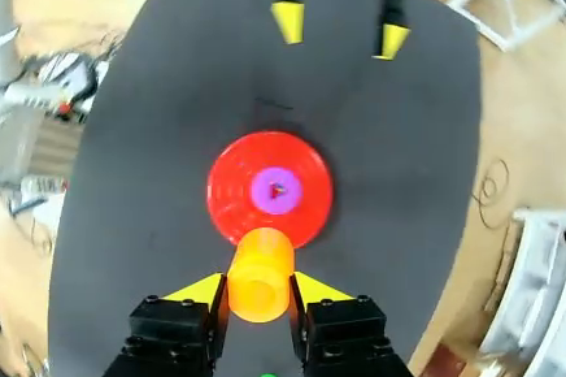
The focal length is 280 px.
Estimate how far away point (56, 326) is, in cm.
36.9
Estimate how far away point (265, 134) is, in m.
0.37
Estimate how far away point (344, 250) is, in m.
0.39
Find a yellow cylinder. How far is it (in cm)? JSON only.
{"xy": [261, 269], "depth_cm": 10.8}
